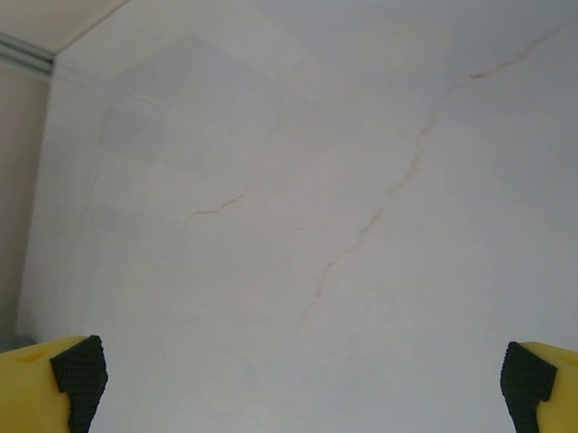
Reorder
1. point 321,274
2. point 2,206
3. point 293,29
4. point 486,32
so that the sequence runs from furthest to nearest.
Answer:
1. point 2,206
2. point 293,29
3. point 321,274
4. point 486,32

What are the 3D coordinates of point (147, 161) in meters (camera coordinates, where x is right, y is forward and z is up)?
(-0.150, 0.436, 0.058)

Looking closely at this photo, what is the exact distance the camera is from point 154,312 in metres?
0.39

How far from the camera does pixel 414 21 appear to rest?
0.25 metres

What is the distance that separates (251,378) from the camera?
0.30 metres

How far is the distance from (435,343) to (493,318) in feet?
0.11

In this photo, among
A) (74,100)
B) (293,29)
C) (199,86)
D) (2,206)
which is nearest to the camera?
(293,29)

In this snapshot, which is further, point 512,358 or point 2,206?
point 2,206

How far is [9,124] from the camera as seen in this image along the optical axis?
69.3cm

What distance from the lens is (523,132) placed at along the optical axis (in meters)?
0.20

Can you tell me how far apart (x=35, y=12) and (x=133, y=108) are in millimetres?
294

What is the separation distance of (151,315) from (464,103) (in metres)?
0.32

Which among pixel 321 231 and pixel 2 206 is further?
pixel 2 206

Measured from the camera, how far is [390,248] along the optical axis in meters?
0.24

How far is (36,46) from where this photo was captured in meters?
0.70

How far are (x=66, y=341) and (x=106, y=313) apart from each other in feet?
1.30

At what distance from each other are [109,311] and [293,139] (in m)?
0.29

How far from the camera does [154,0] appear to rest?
48.1cm

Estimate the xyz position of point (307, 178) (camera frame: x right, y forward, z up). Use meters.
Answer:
(0.013, 0.291, 0.027)

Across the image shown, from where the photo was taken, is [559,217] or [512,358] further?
[559,217]

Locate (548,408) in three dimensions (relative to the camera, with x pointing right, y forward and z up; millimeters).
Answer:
(51, 79, -38)

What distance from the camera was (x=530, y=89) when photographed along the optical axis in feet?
0.67

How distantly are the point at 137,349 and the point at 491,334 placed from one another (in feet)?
1.06
